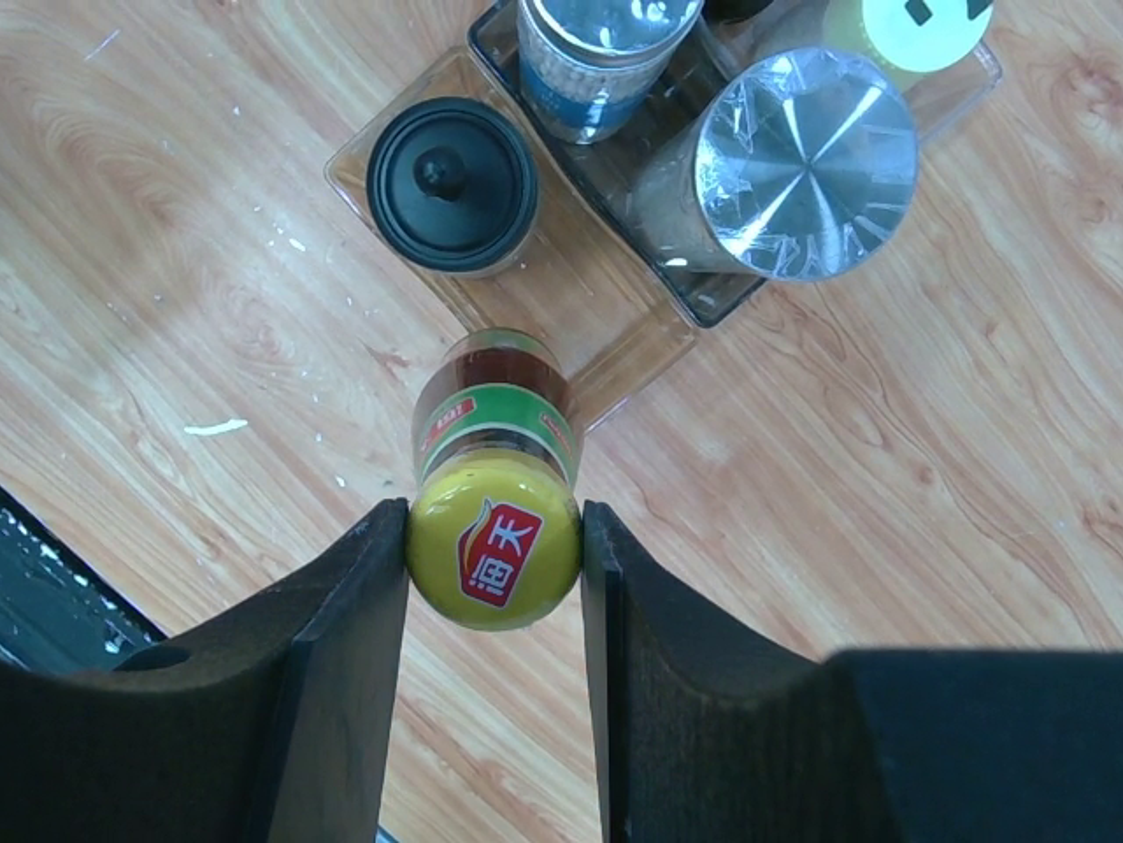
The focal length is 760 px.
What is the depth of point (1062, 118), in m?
0.373
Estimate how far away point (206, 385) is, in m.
0.398
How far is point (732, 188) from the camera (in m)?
0.228
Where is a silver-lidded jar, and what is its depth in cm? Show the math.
Position in the image: (772, 194)
Edge pixels: (709, 105), (858, 262)
Apparent size = √((858 - 709)² + (262 - 105)²) = 216 px
Real size ≈ 6.6 cm
Distance from the camera = focal length · real size / apparent size = 760 · 6.6 / 216 = 23.2 cm
